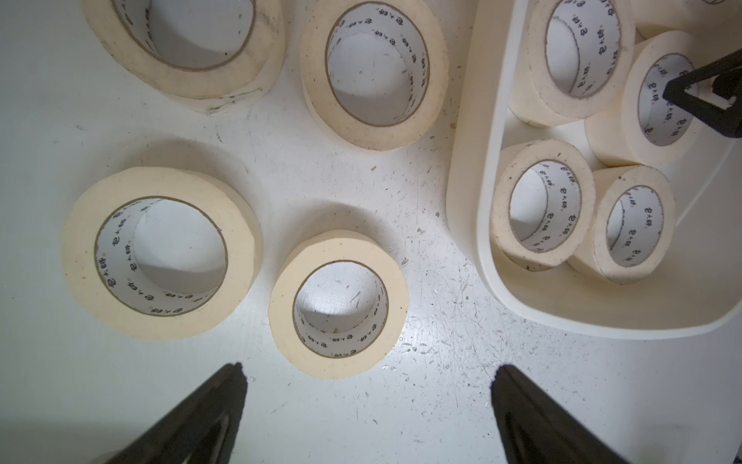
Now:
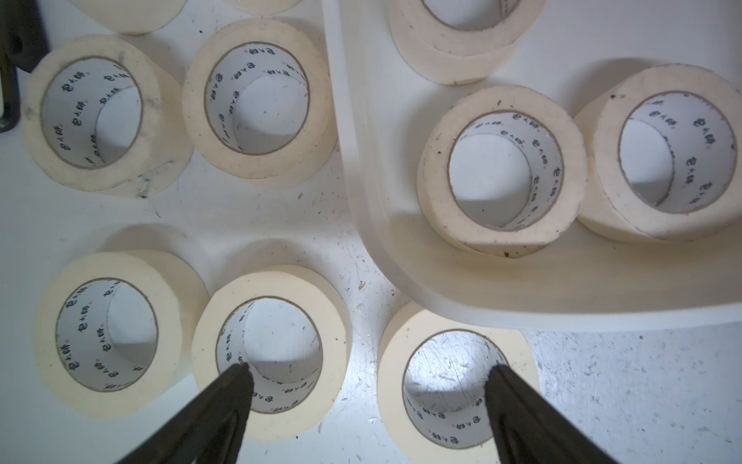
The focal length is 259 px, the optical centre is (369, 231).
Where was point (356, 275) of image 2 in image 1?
[402, 252]
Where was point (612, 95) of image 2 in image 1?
[619, 177]
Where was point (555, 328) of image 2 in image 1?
[566, 328]
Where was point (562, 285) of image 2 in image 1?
[559, 298]
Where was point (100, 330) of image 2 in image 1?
[127, 246]
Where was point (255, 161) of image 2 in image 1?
[363, 130]
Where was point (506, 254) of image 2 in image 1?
[527, 267]
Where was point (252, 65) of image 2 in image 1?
[369, 21]
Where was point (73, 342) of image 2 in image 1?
[108, 256]
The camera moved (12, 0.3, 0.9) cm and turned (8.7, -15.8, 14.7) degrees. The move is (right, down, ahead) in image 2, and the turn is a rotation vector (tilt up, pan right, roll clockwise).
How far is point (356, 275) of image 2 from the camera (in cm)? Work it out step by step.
Same point in image 1: (402, 252)
Lens distortion: small
With the camera's turn undone = (402, 252) rotated by (-8.7, 15.8, -14.7) degrees = (491, 276)
Disparity in x = 491 - 356 = 135 px
Pixels from centre = 491 - 369 = 122 px
Depth = (focal length · move right - pixels from centre · move ahead) / disparity = (259 · 12 - 122 · 0.9) / 135 = (3108 - 109.8) / 135 = 2998.2 / 135 = 22.2 cm
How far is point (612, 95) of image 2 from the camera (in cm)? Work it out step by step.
Same point in image 1: (619, 177)
Lens distortion: small, but non-square pixels can throw off triangulation
Depth by eye ≈ 17.9 cm
